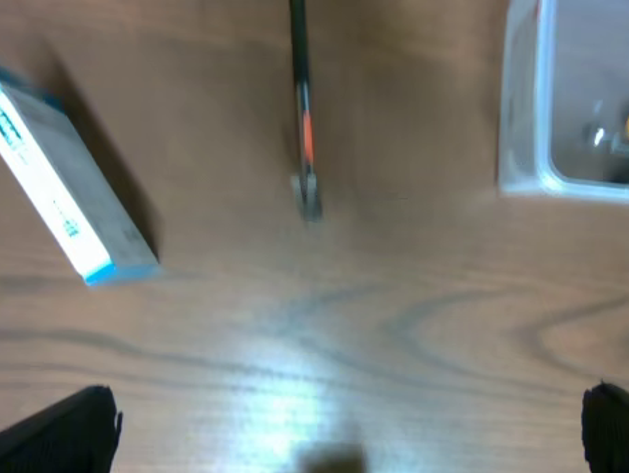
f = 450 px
Query: Project the fingertip-to-box seen at (18,112) vector onto the approach axis: how long is it? Use inches.
Result: 7.9 inches or so.
Query: What left-right shift would put the TCP in line with the box seen at (18,112)? Use inches.
Result: About 8.2 inches to the left.
Query: In the camera's picture, would you move the gripper up or down to point at the box seen at (18,112)?
Result: Up, toward the box seen at (18,112).
